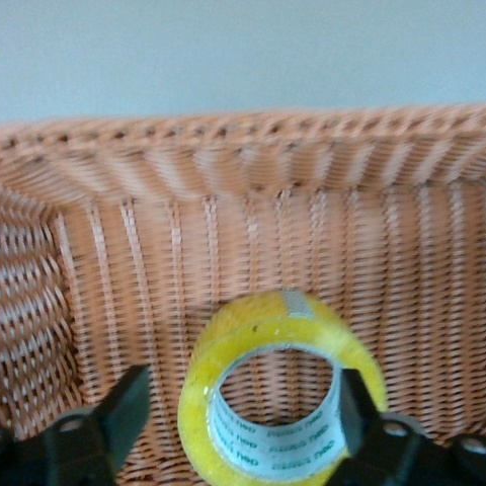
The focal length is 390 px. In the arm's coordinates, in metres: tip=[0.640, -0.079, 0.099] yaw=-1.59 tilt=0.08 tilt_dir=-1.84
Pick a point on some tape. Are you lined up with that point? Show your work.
Tape: pixel (246, 338)
Where the gripper would land: (243, 358)
Gap right in the picture: about 0.002 m
Gap up in the picture: about 0.011 m
Picture right, in the arm's axes = (cos(yaw), sin(yaw)) = (cos(-1.59), sin(-1.59)) = (-0.019, -1.000)
Picture up, in the arm's axes = (-sin(yaw), cos(yaw)) = (1.000, -0.019)
Move = gap right * picture right + gap up * picture up = 0.002 * (-0.019, -1.000) + 0.011 * (1.000, -0.019) = (0.011, -0.002) m
New position = tip + move = (0.640, -0.079) + (0.011, -0.002) = (0.651, -0.081) m
Distance to move = sqrt(0.011^2 + (-0.002)^2) = 0.011 m
Lined up (within 0.02 m)? 0.011 < 0.02, so yes
